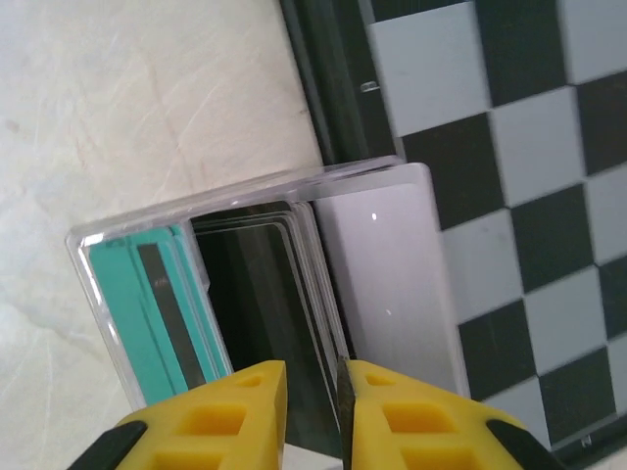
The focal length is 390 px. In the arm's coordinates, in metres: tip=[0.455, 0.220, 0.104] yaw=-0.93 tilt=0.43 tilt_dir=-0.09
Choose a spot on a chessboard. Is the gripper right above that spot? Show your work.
Chessboard: at (509, 195)
Where the gripper would land: (286, 335)
Gap right in the picture ≈ 0.095 m
Gap up in the picture ≈ 0.041 m
Picture right, in the arm's axes = (cos(yaw), sin(yaw)) = (cos(-0.93), sin(-0.93)) = (0.598, -0.802)
Picture up, in the arm's axes = (-sin(yaw), cos(yaw)) = (0.802, 0.598)
Move = gap right · picture right + gap up · picture up = 0.095 · (0.598, -0.802) + 0.041 · (0.802, 0.598) = (0.090, -0.052) m
Goal = tip + move = (0.455, 0.220) + (0.090, -0.052) = (0.545, 0.168) m
Distance to move = √(0.090² + (-0.052)²) = 0.104 m
Lined up (within 0.02 m)? 0.104 ≥ 0.02, so no
